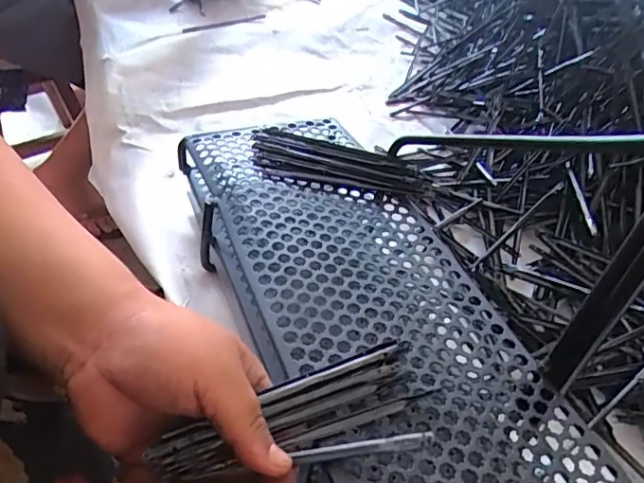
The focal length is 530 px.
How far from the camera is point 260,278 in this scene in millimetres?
347

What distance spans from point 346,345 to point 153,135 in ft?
1.262

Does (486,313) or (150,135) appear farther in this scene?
(150,135)

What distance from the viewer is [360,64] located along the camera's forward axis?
2.450 feet

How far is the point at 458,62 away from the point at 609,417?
49.4 centimetres

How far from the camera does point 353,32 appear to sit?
81.5cm

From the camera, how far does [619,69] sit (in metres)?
0.495

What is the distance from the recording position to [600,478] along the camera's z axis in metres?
0.273

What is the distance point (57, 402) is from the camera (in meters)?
0.296

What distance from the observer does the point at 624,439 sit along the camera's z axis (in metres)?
0.371

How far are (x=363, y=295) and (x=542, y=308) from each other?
0.605 feet

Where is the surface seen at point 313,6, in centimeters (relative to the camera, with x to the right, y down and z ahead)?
(-1.4, -37.9, 85.8)

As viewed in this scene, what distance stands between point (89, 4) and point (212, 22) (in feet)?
0.609

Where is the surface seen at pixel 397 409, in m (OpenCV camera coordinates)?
(0.040, 0.090, 0.286)

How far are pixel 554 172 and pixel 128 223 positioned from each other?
1.367 feet

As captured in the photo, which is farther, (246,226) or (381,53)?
(381,53)

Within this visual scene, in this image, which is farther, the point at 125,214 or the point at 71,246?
the point at 125,214

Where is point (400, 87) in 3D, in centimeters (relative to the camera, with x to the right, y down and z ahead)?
(10.5, -20.7, 71.9)

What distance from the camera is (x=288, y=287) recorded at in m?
0.342

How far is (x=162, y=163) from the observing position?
55.2 cm

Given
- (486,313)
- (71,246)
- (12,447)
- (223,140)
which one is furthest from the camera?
(223,140)

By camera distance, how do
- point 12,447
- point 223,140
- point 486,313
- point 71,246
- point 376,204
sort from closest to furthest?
point 12,447
point 71,246
point 486,313
point 376,204
point 223,140

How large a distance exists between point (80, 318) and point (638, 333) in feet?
1.255
